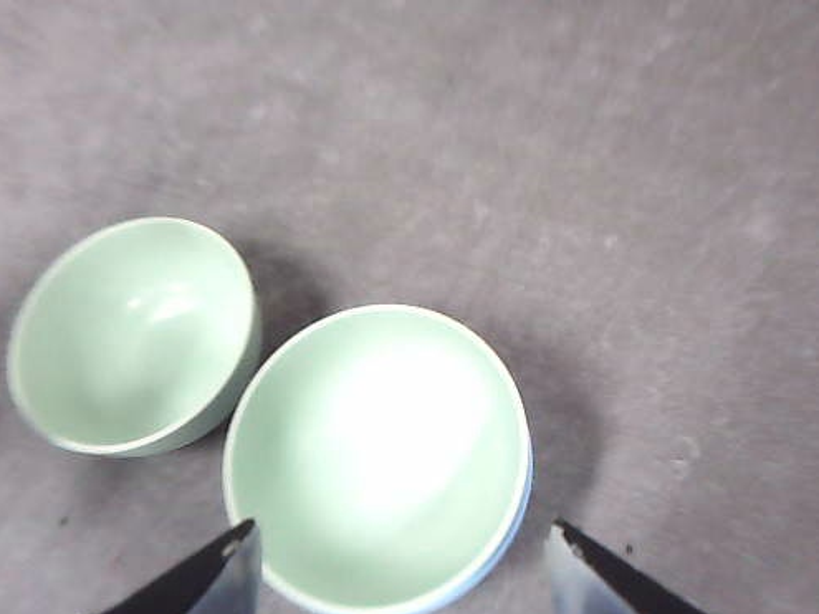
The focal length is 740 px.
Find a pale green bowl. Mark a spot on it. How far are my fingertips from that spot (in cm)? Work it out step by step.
Where the fingertips would meet: pixel (411, 573), depth: about 12.3 cm
Pale green bowl: pixel (133, 354), depth: about 43.7 cm
Ahead = object depth - fingertip depth = 43.7 - 12.3 = 31.4 cm
Right of the fingertips: about -16.0 cm
Down from the fingertips: about -5.3 cm
Total distance = sqrt(ahead^2 + right^2 + down^2) = sqrt(31.4^2 + (-16.0)^2 + (-5.3)^2) = 35.6 cm
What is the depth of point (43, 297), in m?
0.407
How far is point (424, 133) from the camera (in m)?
0.470
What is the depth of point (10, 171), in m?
0.538
